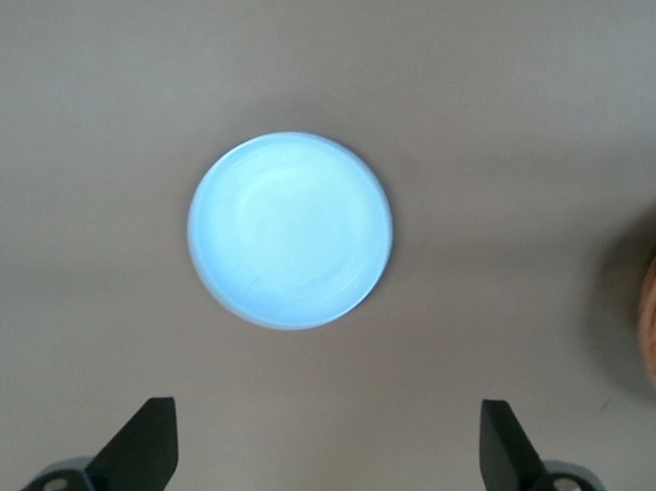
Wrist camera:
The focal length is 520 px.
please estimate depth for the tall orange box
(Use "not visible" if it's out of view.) not visible
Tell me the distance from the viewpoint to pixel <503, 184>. The distance from the camera to pixel <503, 184> is 517 millimetres.
